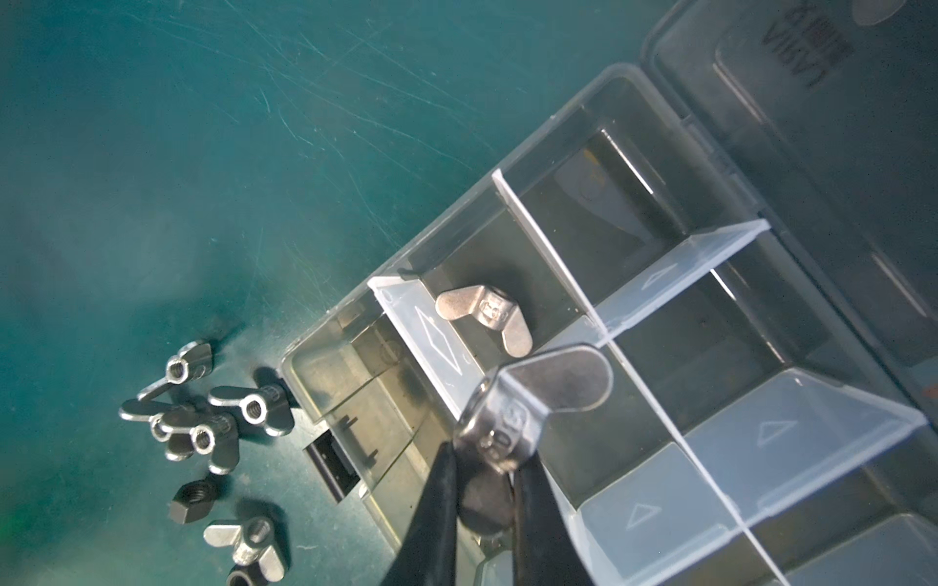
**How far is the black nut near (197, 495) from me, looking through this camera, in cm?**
Approx. 21.7 cm.

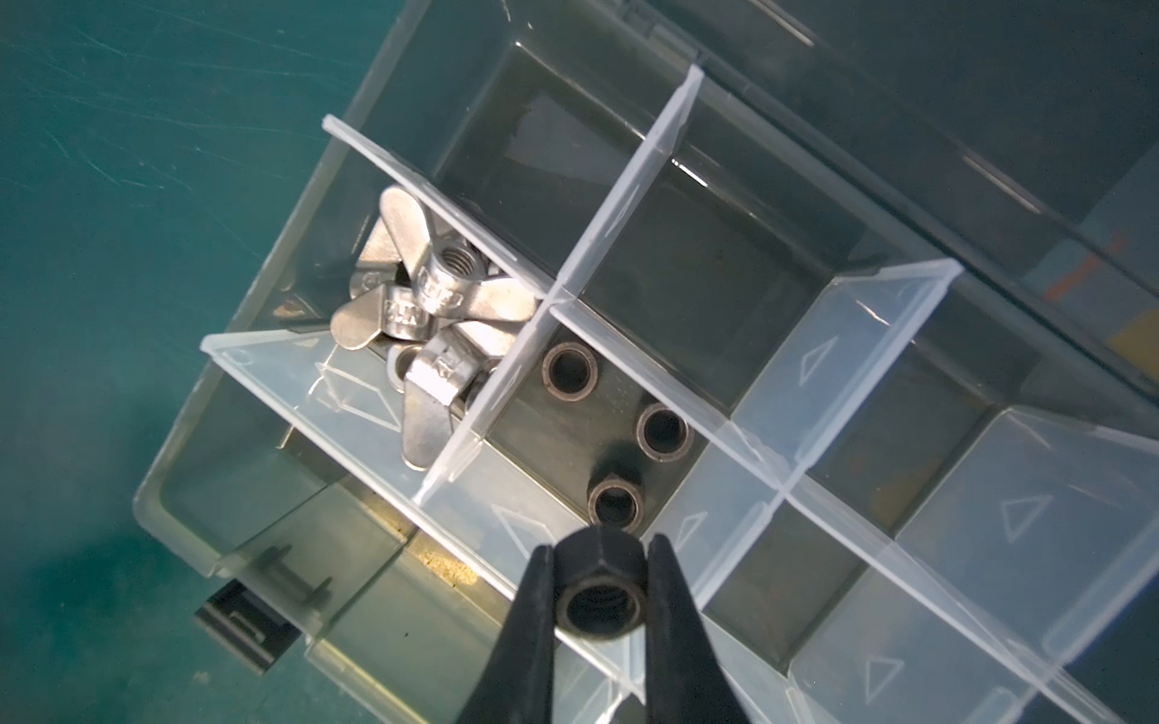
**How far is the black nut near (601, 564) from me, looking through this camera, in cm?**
Approx. 8.1 cm.

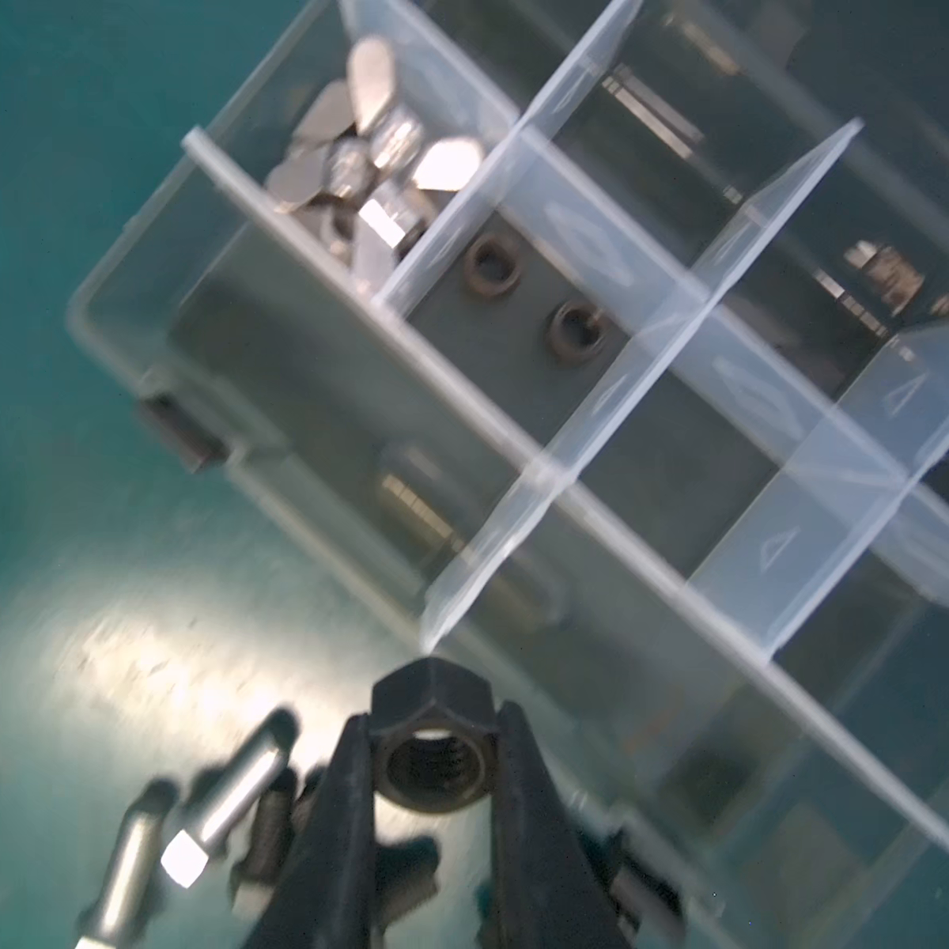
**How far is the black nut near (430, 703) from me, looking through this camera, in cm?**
Approx. 8.1 cm.

